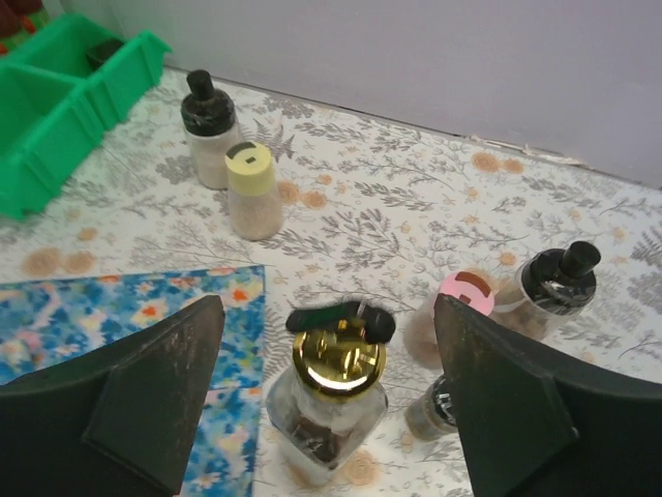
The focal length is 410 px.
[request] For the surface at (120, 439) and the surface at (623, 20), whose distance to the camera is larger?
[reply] The surface at (623, 20).
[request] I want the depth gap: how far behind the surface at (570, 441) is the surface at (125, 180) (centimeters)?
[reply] 45.3 cm.
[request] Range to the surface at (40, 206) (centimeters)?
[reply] 47.8 cm.
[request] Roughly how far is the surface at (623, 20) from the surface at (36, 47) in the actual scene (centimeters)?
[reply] 72.3 cm.
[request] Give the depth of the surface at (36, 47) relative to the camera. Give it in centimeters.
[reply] 53.2 cm.
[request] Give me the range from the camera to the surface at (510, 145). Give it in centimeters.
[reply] 61.7 cm.
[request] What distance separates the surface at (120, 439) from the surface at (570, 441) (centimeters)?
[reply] 8.2 cm.
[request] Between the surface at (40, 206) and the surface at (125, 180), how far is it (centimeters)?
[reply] 9.9 cm.
